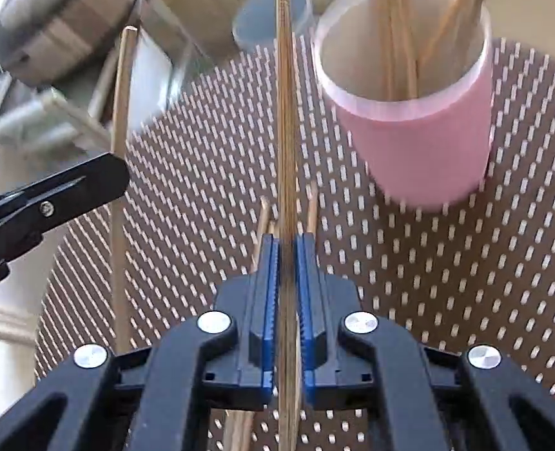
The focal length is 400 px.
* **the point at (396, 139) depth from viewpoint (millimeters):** 156
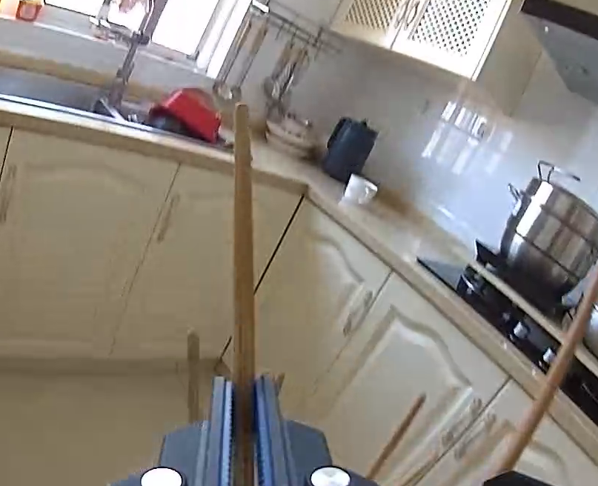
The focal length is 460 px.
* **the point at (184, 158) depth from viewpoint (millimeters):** 1088
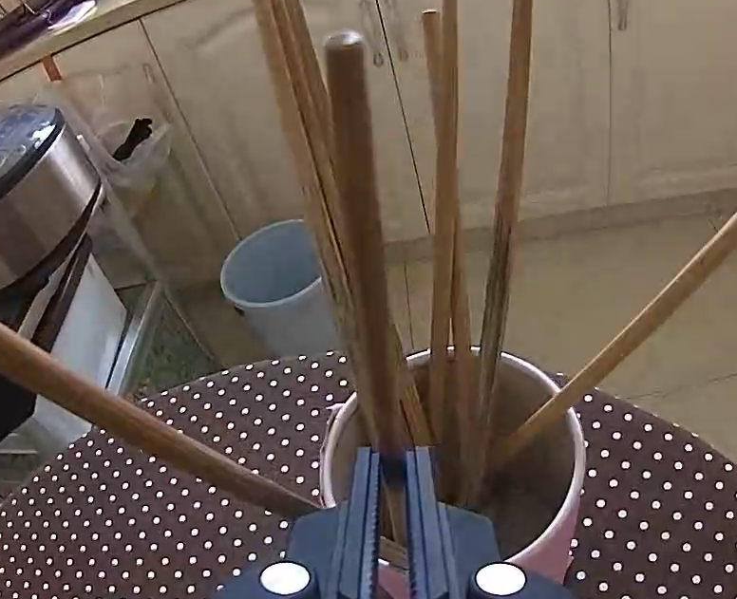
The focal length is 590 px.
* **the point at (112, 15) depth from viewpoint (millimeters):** 919
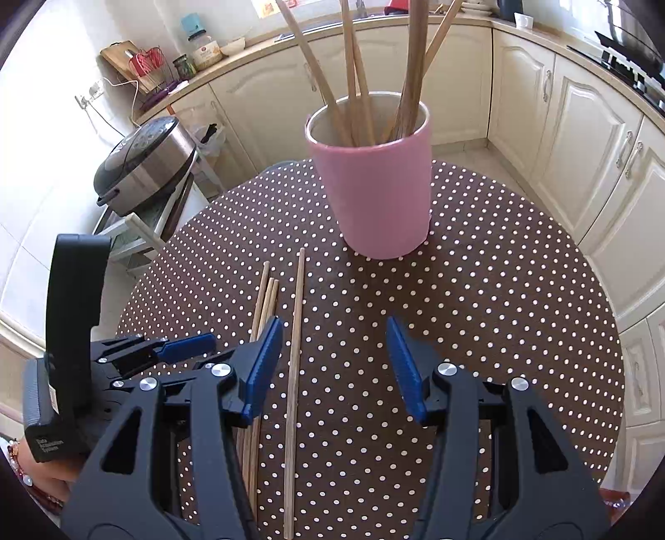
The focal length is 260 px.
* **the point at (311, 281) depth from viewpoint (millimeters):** 215
